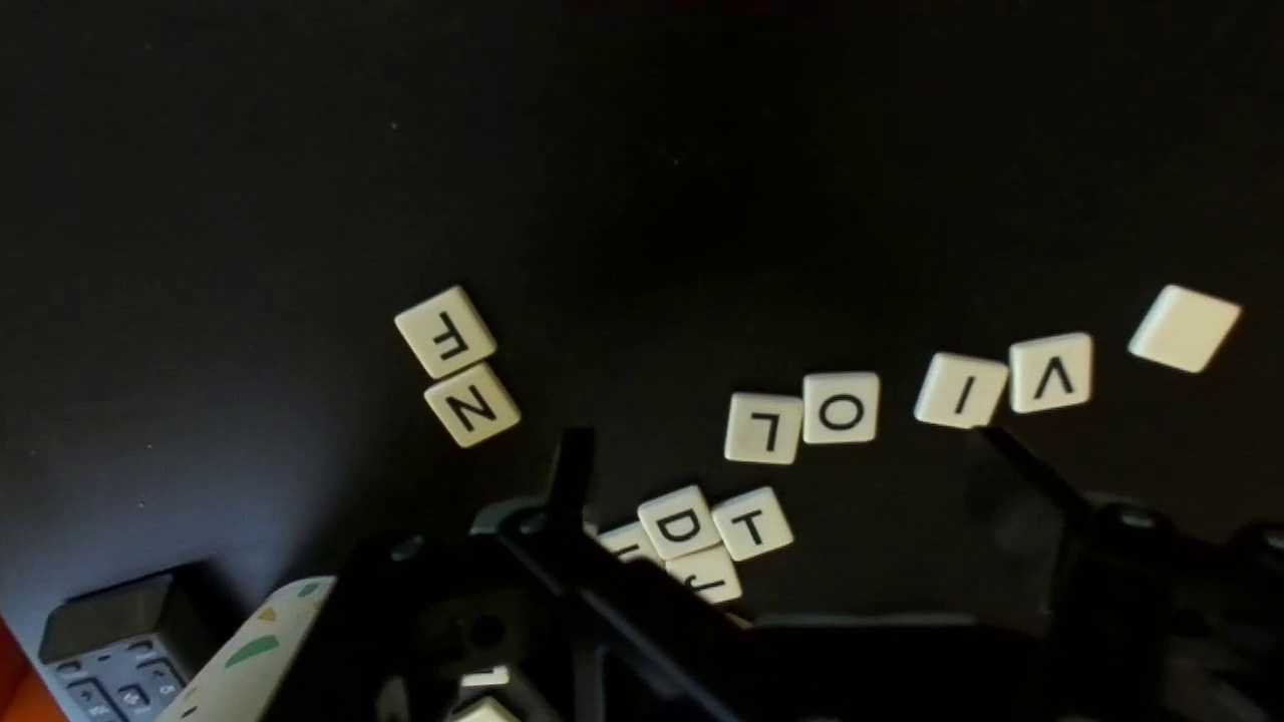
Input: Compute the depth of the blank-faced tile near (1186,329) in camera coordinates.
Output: ~18.4 cm
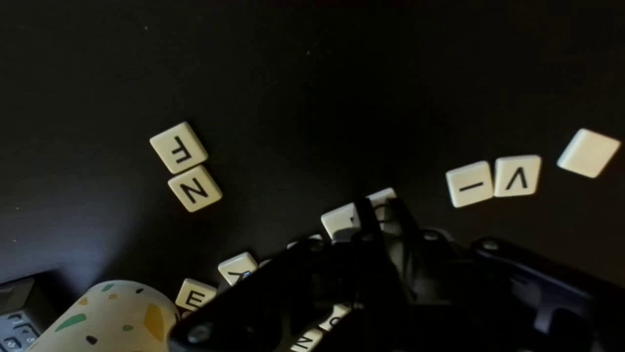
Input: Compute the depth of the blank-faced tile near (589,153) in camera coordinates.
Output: ~16.2 cm
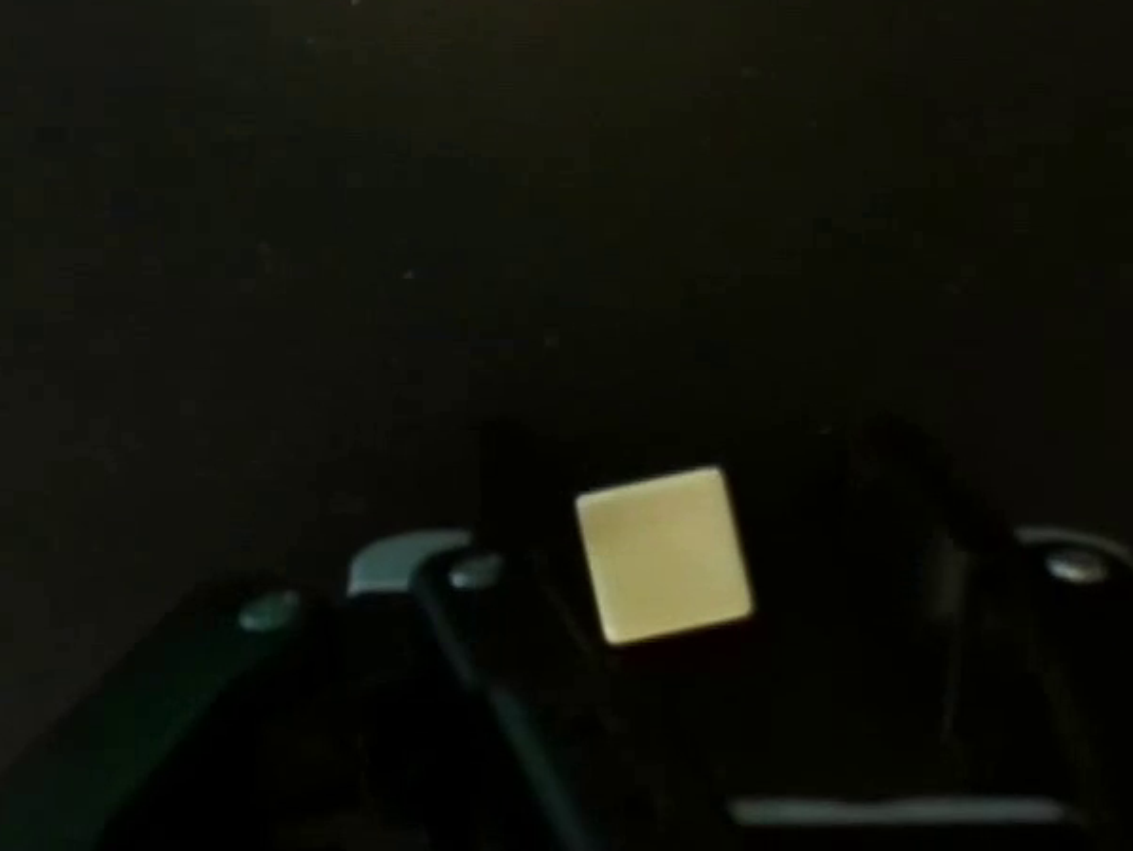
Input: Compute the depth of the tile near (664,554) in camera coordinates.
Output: ~17.5 cm
